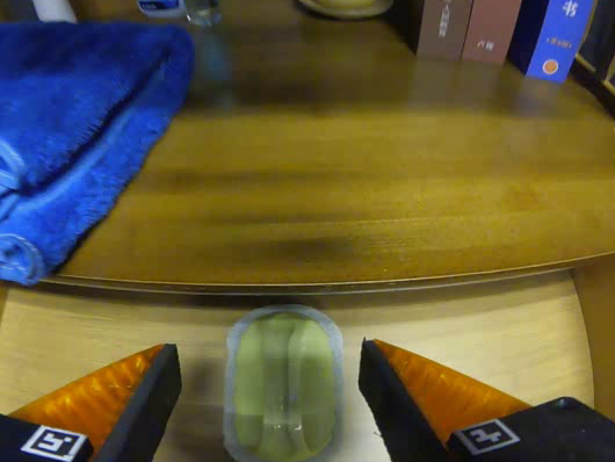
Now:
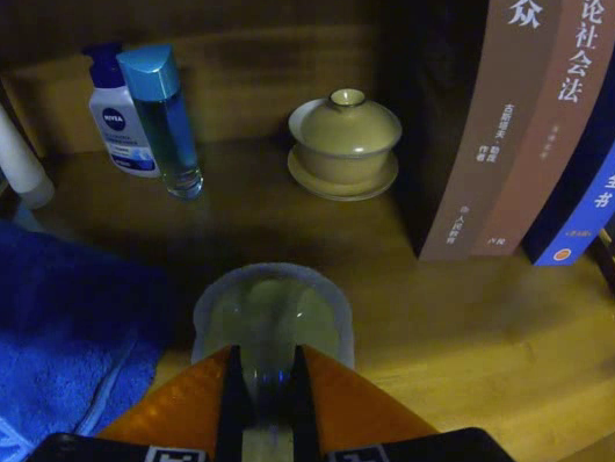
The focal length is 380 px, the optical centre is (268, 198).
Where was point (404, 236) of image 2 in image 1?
[402, 42]
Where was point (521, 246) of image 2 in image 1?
[509, 57]
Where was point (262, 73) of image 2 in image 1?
out of view
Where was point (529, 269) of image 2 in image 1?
[524, 81]
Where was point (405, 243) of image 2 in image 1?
[403, 46]
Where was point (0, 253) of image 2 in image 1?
[40, 34]
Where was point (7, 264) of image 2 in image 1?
[46, 37]
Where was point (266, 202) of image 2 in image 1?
[277, 28]
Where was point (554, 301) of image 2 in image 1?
[549, 103]
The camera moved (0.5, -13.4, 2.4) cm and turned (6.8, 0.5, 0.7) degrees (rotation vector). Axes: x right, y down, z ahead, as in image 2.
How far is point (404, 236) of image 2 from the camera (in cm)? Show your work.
In image 1: (402, 42)
Lens distortion: too large to triangulate
Estimated depth ≈ 25.3 cm
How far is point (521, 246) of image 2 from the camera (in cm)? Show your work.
In image 1: (509, 57)
Lens distortion: too large to triangulate
Estimated depth ≈ 23.1 cm
